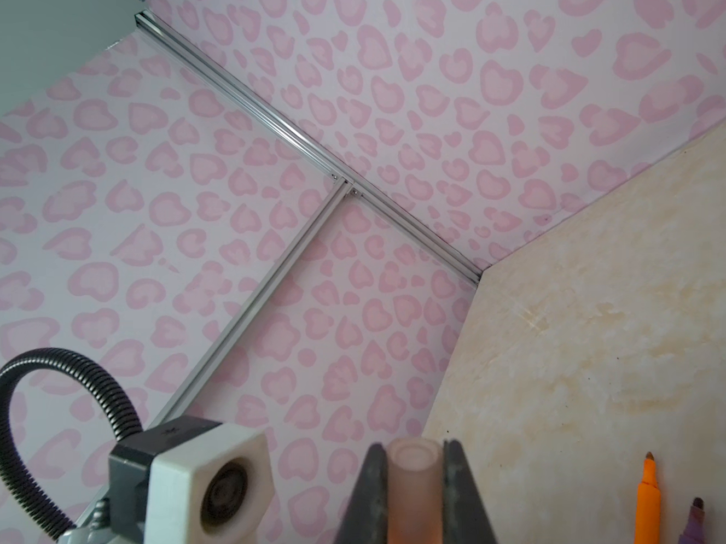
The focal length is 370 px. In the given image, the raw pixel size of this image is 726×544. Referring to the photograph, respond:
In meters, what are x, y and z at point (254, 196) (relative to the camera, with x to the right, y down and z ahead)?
(-0.230, -0.157, 0.841)

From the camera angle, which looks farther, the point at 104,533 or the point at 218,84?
the point at 218,84

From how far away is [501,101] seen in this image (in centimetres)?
57.7

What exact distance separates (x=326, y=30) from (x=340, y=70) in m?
0.07

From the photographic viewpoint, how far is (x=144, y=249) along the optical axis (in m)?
0.75

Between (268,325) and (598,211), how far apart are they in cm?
63.1

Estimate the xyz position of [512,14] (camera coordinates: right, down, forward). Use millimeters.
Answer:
(213, -341, 482)

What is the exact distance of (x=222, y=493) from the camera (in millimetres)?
136

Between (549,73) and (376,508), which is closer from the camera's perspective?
(376,508)

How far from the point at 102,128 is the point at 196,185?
0.645 ft

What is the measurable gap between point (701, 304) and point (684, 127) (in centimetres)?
29.4

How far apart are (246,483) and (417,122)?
67.5 centimetres

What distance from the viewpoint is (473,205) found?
2.534ft

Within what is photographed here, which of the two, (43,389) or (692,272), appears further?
(43,389)

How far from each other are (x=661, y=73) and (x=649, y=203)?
0.528 ft

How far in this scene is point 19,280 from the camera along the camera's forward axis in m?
0.68

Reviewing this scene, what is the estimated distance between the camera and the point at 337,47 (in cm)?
68.3

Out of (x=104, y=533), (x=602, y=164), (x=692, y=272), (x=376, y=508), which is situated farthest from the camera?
(x=602, y=164)

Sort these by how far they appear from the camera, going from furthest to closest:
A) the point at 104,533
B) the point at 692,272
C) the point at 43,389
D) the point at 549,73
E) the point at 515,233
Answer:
the point at 515,233 > the point at 43,389 > the point at 549,73 > the point at 692,272 > the point at 104,533

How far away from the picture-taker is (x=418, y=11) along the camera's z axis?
55.4 cm

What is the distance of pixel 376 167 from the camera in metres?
0.85

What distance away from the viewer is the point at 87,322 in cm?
68.7

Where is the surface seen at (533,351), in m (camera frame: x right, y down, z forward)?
(0.249, 0.108, 0.507)
